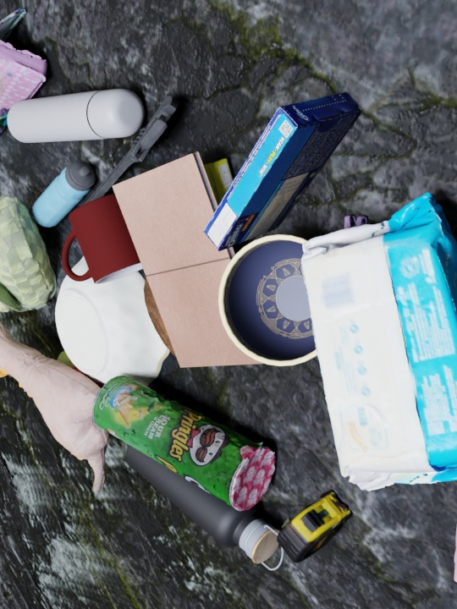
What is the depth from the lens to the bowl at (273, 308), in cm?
68.8
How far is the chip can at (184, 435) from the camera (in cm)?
86.4
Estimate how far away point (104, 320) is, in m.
0.938
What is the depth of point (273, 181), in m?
0.639
